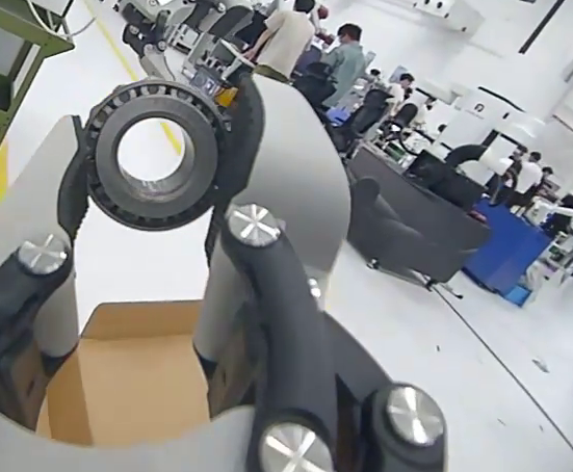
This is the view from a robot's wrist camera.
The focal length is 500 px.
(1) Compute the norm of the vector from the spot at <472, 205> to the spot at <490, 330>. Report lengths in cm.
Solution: The distance is about 91.1 cm.
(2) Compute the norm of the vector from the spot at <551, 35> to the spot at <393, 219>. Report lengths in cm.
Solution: The distance is about 399.3 cm.
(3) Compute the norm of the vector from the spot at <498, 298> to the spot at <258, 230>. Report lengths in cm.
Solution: The distance is about 516.9 cm.
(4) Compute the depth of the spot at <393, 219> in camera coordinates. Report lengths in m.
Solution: The depth is 3.445 m.
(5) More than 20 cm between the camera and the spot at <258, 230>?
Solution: No.
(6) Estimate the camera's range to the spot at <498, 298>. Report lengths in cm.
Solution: It's roughly 493.9 cm from the lens.
